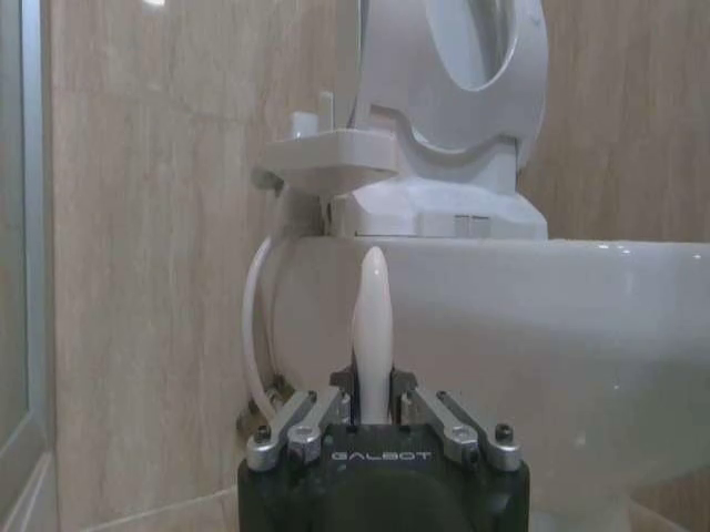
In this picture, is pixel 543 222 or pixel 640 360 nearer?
pixel 640 360

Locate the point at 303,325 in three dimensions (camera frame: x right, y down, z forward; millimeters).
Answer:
(-85, 65, 566)

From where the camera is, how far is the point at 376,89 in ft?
1.690

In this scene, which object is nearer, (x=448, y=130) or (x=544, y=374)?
(x=544, y=374)

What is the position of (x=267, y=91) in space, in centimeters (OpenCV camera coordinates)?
(-20.0, -30.0, 80.2)

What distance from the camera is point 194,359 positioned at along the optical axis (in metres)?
0.754

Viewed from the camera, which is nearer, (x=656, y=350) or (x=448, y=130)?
(x=656, y=350)

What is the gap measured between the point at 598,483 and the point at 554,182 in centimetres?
80.5

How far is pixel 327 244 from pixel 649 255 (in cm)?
35.8

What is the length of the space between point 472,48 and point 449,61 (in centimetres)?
6.1

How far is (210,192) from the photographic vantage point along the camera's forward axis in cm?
75.3

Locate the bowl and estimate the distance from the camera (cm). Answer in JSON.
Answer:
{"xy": [533, 334], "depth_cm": 29.3}

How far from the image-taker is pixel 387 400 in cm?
17.5

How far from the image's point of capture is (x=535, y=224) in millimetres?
628

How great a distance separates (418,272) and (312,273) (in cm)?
22.0

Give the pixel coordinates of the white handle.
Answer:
[371,321]

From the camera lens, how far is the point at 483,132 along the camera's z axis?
622 mm

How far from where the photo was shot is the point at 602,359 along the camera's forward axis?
0.268m

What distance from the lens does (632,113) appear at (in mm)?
802
